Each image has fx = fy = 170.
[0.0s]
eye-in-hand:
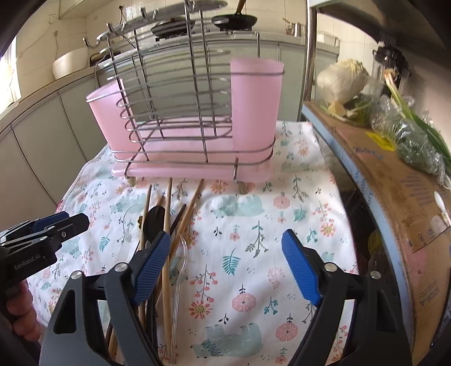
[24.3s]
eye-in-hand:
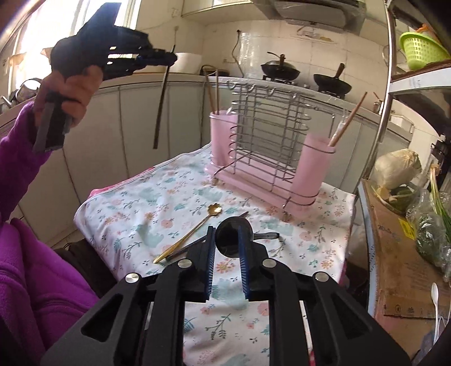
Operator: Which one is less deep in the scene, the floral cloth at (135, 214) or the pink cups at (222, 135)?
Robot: the floral cloth
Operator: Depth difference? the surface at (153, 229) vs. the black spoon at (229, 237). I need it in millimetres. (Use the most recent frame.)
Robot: 153mm
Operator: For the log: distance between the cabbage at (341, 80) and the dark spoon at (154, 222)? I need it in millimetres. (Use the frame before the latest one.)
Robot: 492mm
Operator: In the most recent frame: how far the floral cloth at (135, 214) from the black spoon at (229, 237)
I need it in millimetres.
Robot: 255mm
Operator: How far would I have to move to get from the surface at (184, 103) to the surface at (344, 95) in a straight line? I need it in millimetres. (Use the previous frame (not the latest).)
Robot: 885mm
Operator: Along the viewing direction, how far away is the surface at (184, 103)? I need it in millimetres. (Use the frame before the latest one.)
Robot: 949mm
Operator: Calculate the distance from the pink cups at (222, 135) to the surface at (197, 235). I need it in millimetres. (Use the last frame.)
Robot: 217mm
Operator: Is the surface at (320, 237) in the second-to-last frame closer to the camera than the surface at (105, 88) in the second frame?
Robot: yes
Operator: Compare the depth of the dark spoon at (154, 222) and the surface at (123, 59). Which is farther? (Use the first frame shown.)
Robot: the surface at (123, 59)
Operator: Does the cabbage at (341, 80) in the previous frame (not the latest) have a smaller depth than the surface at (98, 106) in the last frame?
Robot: yes
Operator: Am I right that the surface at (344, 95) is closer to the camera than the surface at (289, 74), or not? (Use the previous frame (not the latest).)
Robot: yes
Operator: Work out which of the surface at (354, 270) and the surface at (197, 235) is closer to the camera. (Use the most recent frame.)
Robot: the surface at (197, 235)
